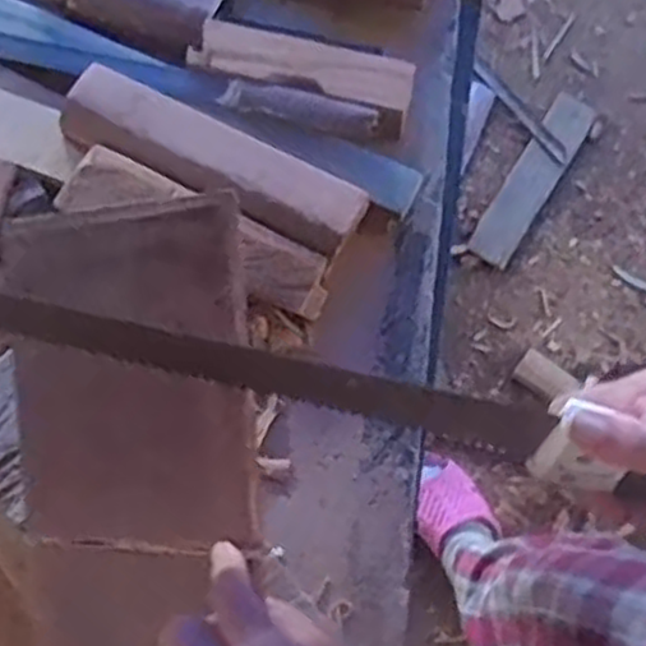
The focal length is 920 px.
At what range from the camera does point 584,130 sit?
1.473 metres

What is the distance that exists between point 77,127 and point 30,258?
0.632ft

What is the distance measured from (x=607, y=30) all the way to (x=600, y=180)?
0.279 m

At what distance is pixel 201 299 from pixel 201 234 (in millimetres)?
32

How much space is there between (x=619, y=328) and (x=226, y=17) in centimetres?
87.7

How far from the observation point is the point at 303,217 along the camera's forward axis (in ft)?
2.038

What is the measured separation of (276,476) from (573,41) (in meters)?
1.167

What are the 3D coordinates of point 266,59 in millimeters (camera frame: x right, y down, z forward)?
(-40, -188, 658)

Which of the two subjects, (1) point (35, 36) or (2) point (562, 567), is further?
(2) point (562, 567)

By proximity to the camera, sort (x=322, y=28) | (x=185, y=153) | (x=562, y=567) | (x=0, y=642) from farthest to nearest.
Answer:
1. (x=562, y=567)
2. (x=322, y=28)
3. (x=185, y=153)
4. (x=0, y=642)

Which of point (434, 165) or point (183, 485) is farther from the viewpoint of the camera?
point (434, 165)

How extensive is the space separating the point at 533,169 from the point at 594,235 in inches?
5.62

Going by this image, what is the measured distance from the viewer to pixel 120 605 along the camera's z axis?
0.481 m

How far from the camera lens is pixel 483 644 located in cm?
100.2

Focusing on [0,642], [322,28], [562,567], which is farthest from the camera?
[562,567]

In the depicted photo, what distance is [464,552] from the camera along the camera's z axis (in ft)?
3.766

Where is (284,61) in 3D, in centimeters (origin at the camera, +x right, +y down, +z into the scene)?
(-2.8, -18.6, 65.6)

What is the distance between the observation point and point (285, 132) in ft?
2.130

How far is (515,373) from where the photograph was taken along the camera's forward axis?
131.8 centimetres

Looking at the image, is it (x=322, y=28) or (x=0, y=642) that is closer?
(x=0, y=642)

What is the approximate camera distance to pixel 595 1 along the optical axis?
153.8 centimetres

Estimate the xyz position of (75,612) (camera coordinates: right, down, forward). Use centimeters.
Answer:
(-13.3, 15.6, 49.8)

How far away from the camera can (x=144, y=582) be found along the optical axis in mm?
473
